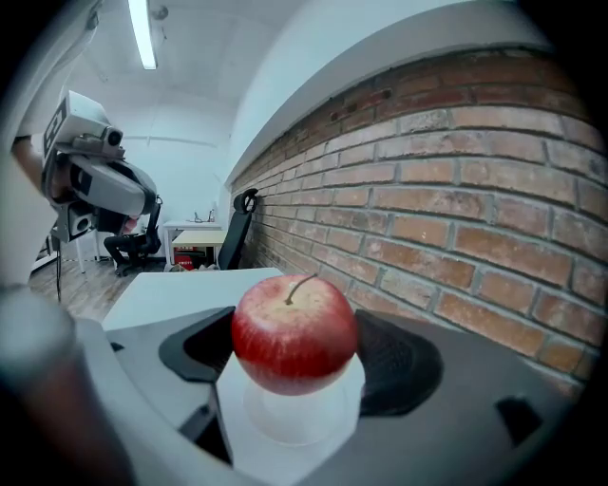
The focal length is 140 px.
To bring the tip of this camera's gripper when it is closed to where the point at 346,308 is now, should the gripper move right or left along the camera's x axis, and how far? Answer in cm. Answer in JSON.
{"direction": "right", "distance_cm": 3.3}

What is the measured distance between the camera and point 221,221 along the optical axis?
2.26 meters

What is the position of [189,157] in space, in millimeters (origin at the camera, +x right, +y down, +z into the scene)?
(-1784, -1395, 1764)

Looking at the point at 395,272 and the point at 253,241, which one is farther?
the point at 253,241

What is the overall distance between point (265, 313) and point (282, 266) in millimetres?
615

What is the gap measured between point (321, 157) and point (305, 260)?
0.38 metres

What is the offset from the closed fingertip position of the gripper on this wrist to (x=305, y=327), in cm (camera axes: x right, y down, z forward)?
(0.9, -1.7, -5.0)

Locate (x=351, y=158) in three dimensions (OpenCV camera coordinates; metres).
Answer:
(0.145, -0.239, 0.354)

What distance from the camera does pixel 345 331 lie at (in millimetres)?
62

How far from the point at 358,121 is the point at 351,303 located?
1.684 ft

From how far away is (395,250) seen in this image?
0.879ft

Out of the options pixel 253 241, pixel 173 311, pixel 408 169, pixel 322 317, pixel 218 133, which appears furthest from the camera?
pixel 218 133

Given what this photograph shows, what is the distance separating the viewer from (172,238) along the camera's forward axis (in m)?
1.54

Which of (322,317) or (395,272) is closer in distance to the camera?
(322,317)

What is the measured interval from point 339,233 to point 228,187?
2425mm

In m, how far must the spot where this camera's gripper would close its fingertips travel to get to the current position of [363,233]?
0.29

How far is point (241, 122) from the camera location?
3.801ft

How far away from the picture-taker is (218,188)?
218.9 centimetres

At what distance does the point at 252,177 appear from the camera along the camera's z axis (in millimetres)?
1169

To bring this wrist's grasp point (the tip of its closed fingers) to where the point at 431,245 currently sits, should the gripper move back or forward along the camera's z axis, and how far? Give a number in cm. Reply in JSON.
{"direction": "forward", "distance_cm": 10.2}

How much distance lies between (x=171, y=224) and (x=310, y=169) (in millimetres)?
1972

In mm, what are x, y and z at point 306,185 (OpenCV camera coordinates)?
(24, -223, 529)

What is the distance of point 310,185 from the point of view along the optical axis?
1.667 ft

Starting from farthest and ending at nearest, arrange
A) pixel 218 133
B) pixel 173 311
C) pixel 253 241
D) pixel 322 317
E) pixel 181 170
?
pixel 218 133 > pixel 181 170 > pixel 253 241 > pixel 173 311 > pixel 322 317

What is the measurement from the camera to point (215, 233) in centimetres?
144.5

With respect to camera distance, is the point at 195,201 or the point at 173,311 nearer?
the point at 173,311

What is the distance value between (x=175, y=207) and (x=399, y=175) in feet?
8.90
